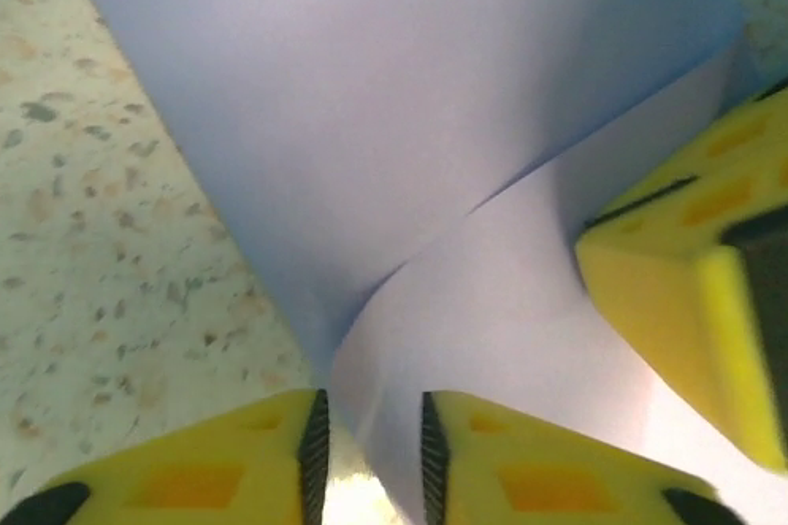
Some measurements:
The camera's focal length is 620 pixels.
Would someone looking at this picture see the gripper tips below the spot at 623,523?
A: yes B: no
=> B
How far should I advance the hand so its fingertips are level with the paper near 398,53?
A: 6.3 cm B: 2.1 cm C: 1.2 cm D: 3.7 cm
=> D
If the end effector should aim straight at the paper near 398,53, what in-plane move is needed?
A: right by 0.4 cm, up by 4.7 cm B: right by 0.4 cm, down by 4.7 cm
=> A
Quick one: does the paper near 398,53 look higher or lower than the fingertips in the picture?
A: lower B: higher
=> B
